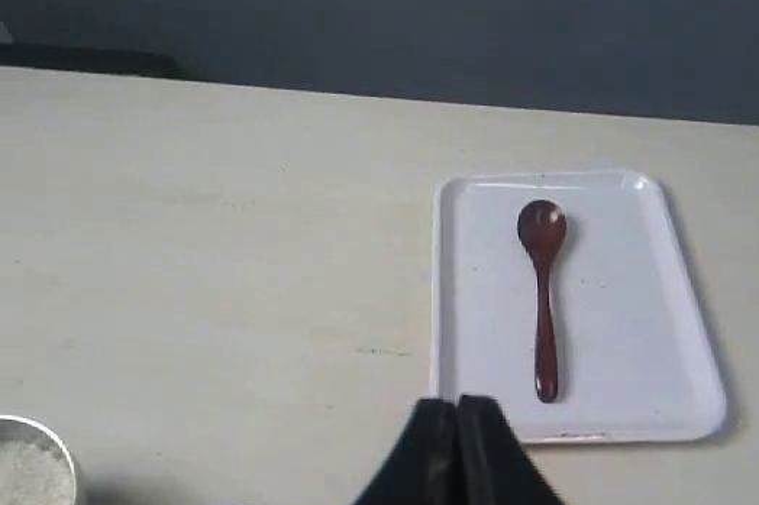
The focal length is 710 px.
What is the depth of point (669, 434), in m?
0.46
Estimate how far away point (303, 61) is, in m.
1.02
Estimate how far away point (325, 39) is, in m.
0.98
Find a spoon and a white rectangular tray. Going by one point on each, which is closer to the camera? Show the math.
Spoon: pixel (542, 222), depth ≈ 58.0 cm
White rectangular tray: pixel (639, 371), depth ≈ 49.7 cm
Comparison: 49.7 < 58.0
Closer: white rectangular tray
